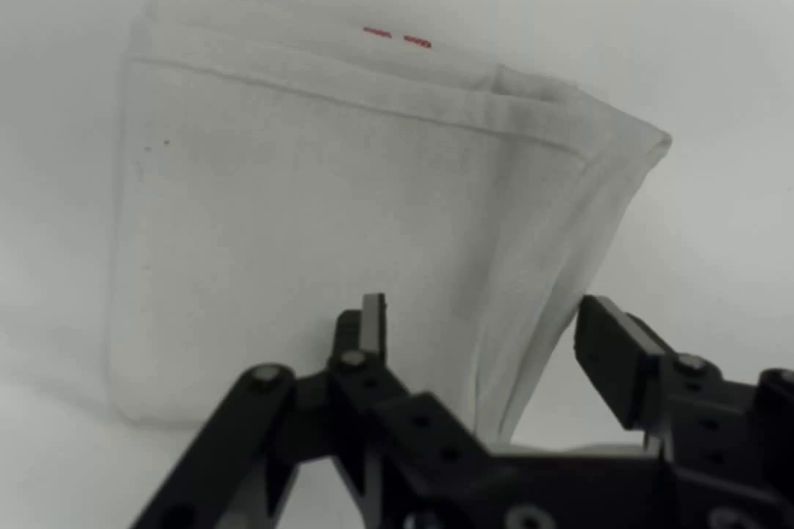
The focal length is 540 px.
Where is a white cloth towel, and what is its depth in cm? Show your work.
Position in the image: (353, 164)
Edge pixels: (120, 206), (611, 234)
Size in pixels = √((611 - 120)² + (234 - 206)²) = 492 px
True size ≈ 17.4 cm
Depth = focal length × true size / size in pixels = 540 × 17.4 / 492 = 19.1 cm
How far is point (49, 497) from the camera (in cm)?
20.0
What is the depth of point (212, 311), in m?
0.194
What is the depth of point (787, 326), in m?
0.286
